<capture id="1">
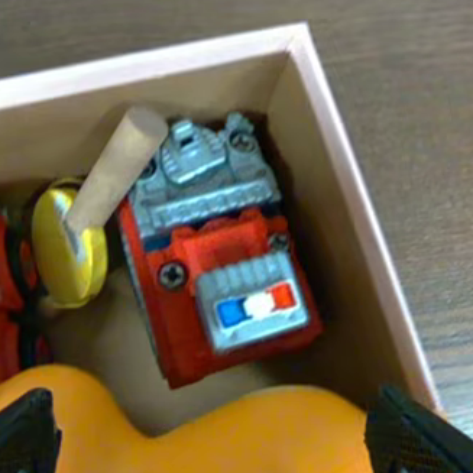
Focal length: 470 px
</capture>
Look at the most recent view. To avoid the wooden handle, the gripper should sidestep right.
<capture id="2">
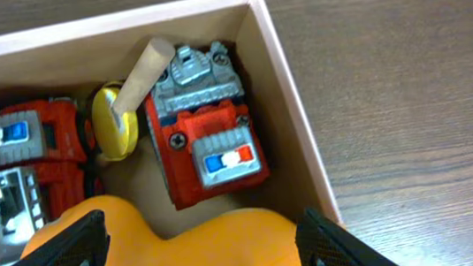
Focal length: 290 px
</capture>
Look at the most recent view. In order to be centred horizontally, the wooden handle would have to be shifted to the right.
